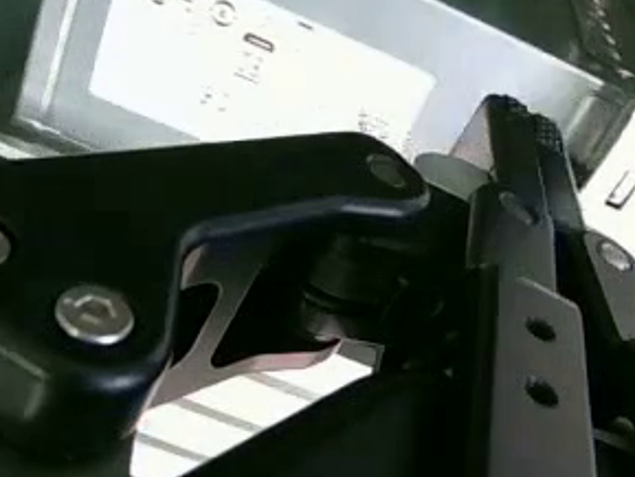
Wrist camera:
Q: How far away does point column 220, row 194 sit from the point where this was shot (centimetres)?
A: 9.8
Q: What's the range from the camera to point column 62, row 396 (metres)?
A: 0.072
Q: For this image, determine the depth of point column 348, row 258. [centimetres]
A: 10.9
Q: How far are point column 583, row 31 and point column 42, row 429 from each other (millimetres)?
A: 193
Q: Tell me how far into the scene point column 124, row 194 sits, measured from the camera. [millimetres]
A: 93
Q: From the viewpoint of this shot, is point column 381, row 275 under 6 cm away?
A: No.
